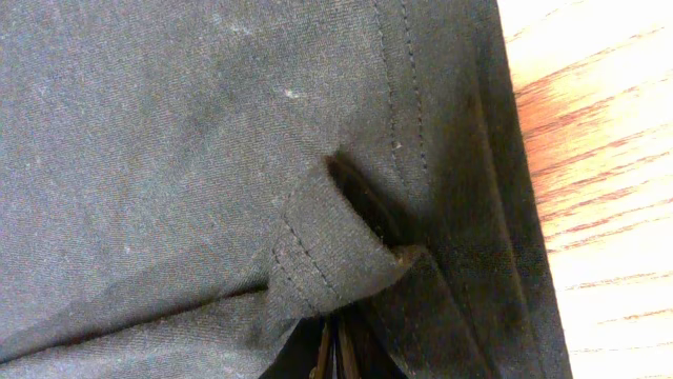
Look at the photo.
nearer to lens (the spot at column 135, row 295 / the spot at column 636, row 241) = The spot at column 636, row 241
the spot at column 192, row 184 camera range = 10 centimetres
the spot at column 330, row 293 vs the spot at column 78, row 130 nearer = The spot at column 330, row 293
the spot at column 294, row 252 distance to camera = 9 centimetres
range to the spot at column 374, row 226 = 9 centimetres
